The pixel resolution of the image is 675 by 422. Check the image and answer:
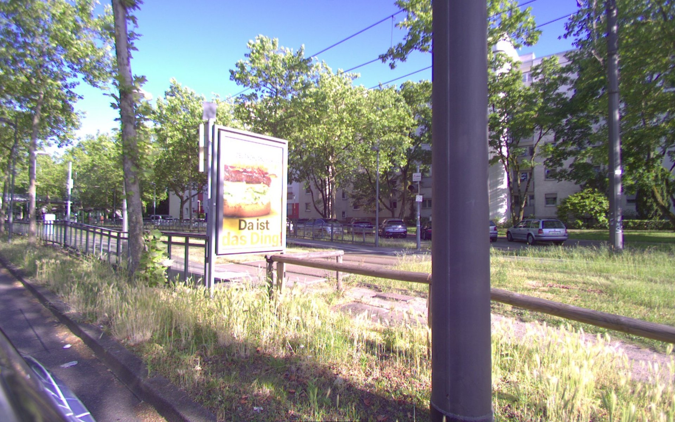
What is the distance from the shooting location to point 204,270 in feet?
29.9

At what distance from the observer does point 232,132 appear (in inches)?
220

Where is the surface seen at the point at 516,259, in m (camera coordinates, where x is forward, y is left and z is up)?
(10.45, -5.51, -1.43)

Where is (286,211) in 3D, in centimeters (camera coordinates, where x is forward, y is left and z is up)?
(625, 81, -3)

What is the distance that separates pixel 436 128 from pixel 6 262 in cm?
1329

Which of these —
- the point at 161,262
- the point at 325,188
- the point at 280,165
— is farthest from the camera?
the point at 325,188

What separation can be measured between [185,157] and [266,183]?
29516 millimetres

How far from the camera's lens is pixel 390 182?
46840 mm

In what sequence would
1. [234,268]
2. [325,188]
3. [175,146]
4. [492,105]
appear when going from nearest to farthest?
[492,105]
[234,268]
[175,146]
[325,188]

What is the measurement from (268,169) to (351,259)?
681 centimetres

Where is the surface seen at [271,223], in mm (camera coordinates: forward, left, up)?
(6051, 1053, -224)

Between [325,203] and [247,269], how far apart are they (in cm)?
3591

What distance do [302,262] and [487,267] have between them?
5397mm

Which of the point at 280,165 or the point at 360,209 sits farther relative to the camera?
the point at 360,209

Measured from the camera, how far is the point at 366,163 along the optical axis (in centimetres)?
3184

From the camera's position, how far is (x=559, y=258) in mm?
11799

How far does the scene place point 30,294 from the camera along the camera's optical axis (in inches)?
258

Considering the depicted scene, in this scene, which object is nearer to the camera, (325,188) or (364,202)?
(325,188)

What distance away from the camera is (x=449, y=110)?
202cm

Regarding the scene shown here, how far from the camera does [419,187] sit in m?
46.8

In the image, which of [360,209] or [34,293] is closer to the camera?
[34,293]

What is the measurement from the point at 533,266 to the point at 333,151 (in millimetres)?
23578

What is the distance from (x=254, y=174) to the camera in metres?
5.81
